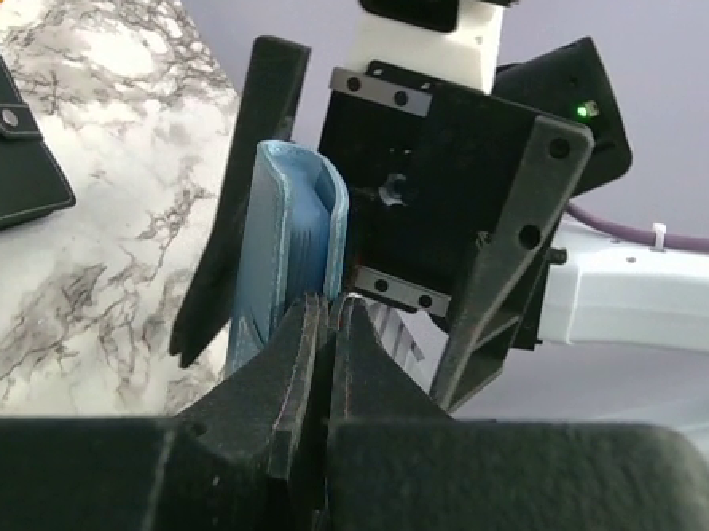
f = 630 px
Q1. what depth is the spot at pixel (112,407) at
Options: 14.0 inches | 26.0 inches
A1. 14.0 inches

Q2. What's the camera's distance to the spot at pixel (652,322)?
Options: 12.9 inches | 3.1 inches | 26.3 inches | 6.3 inches
A2. 12.9 inches

Q3. Find the depth of the spot at pixel (104,43).
Options: 18.5 inches | 32.5 inches | 6.1 inches | 10.6 inches
A3. 18.5 inches

Q4. What's the range from the camera to the spot at pixel (443,184)?
Options: 18.3 inches | 9.3 inches
A4. 9.3 inches

Q5. Estimate the camera's range to the spot at pixel (697,318).
Options: 12.6 inches | 26.4 inches
A5. 12.6 inches

Q6. Give me the range from the camera to the spot at pixel (90,383).
Options: 13.8 inches | 24.7 inches | 44.5 inches | 7.6 inches
A6. 13.8 inches

Q7. I'd like to know the distance between the spot at pixel (104,43) and the spot at pixel (697,318).
Options: 17.5 inches | 12.3 inches
A7. 17.5 inches

